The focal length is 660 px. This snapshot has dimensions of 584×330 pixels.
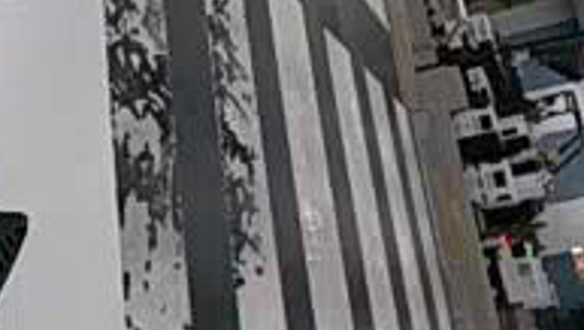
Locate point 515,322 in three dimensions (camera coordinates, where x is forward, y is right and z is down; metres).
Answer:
(9.515, 3.029, 2.117)

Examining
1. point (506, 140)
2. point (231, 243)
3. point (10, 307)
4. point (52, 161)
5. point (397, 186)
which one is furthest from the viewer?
point (506, 140)

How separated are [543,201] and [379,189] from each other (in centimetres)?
610.6

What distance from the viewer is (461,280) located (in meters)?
6.751

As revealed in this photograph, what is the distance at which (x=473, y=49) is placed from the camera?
8.423 metres

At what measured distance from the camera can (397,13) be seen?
6.747 meters

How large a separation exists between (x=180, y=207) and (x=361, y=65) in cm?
320.6

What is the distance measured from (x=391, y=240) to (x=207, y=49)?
2.573 metres

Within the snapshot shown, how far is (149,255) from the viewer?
6.233 feet

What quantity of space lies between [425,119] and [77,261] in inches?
268.25

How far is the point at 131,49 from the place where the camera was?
79.47 inches

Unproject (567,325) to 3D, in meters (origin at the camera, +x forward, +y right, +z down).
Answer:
(13.135, 5.126, 2.963)

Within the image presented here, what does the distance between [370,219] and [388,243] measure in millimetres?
405

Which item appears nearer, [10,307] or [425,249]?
[10,307]

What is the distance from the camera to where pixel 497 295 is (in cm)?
890.1

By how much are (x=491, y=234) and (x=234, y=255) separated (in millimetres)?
7290

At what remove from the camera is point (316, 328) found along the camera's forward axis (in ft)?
9.898

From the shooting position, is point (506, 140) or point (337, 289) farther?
point (506, 140)

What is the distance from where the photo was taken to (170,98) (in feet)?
7.210

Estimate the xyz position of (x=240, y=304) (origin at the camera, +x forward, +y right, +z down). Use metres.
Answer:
(2.372, -0.187, 0.483)

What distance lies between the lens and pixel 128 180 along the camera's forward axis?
6.130 ft

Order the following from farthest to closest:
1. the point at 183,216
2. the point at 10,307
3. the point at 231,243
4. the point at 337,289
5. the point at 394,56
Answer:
the point at 394,56 → the point at 337,289 → the point at 231,243 → the point at 183,216 → the point at 10,307
